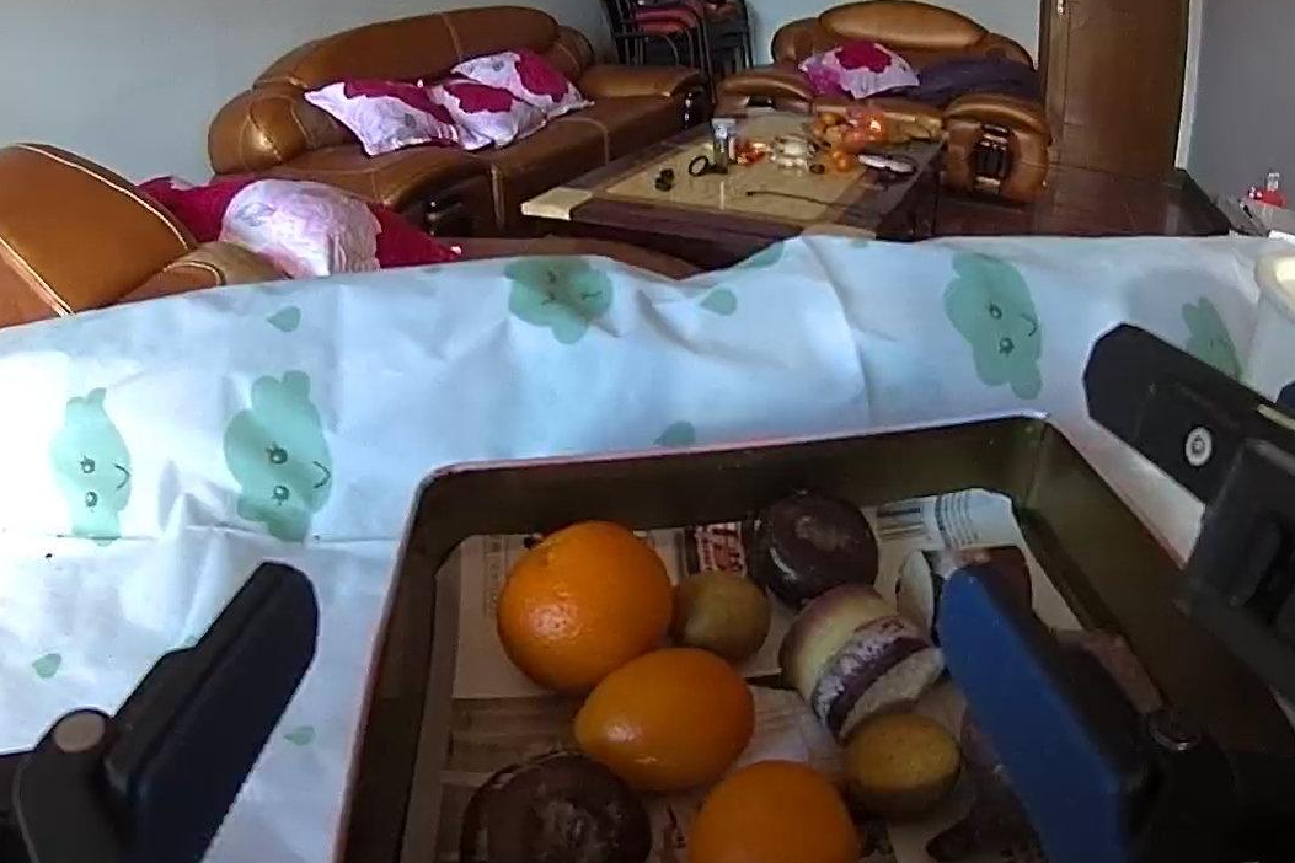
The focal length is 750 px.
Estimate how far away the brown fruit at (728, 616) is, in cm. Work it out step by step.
Actual size ≈ 2.5 cm
Edge pixels: (675, 607), (769, 623)
Size in the image = √((769 - 675)² + (623 - 607)²) = 95 px
Distance = focal length · actual size / size in the image = 750 · 2.5 / 95 = 19.7 cm
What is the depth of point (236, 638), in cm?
7.9
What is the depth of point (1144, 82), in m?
3.256
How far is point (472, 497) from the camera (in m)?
0.217
